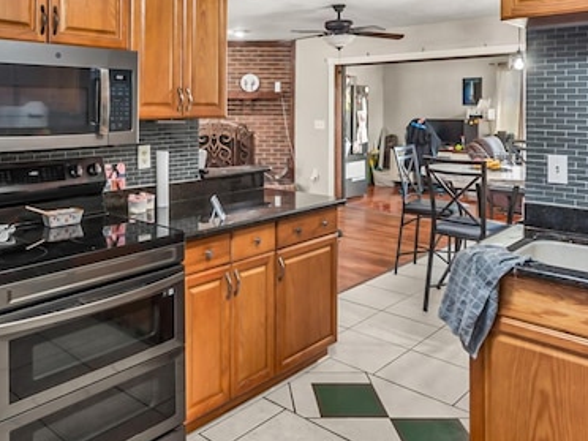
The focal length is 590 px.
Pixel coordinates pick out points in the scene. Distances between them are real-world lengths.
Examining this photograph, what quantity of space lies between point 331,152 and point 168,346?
6.55m

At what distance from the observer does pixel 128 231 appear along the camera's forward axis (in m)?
2.24

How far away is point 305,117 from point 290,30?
1.39 m

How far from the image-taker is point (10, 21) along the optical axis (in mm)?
2080

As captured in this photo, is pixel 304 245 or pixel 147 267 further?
pixel 304 245

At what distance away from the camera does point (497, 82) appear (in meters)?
11.1

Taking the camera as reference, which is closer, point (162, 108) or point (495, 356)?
point (495, 356)

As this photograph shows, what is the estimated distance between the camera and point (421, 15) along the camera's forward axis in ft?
22.8

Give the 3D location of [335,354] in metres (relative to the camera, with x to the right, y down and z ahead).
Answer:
(0.24, 0.80, 3.53)

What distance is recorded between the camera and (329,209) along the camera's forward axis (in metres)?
3.21

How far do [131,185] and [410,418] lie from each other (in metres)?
1.74

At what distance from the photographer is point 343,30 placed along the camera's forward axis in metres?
6.23

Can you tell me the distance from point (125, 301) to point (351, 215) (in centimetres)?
640

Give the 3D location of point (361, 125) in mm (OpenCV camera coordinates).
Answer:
(1161, -1680, 10760)

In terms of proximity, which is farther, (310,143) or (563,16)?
(310,143)

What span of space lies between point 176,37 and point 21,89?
884 mm

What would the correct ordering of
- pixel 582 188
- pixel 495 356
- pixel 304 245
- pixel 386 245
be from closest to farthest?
pixel 495 356, pixel 582 188, pixel 304 245, pixel 386 245

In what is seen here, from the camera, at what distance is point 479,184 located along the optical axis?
4211mm

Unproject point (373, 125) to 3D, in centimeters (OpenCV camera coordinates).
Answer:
(157, -191, 1227)

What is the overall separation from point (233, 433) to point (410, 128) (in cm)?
915

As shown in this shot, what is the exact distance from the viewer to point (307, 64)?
28.4ft

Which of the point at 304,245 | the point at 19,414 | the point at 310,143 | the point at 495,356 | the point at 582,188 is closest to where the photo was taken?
the point at 19,414

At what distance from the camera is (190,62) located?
9.25 feet
